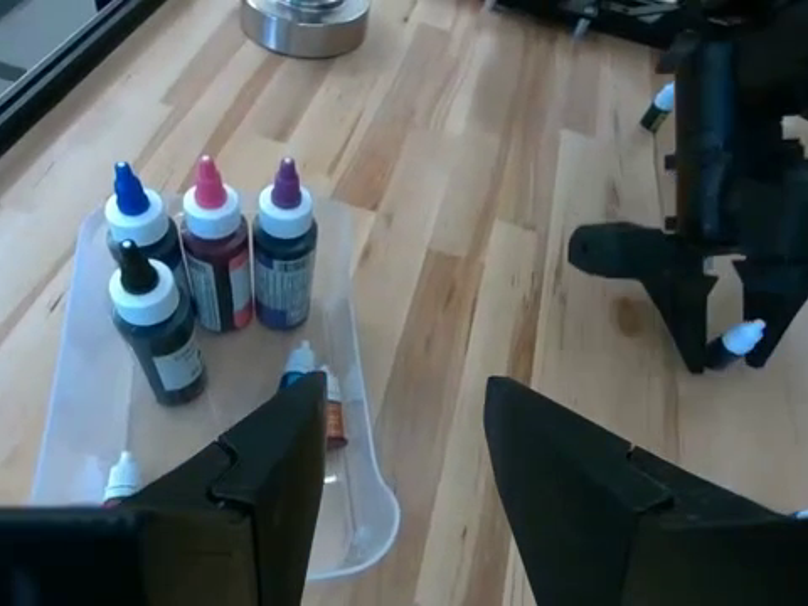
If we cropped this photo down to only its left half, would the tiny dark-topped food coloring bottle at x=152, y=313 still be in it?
yes
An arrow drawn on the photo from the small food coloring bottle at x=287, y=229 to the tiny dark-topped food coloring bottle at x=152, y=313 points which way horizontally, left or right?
left
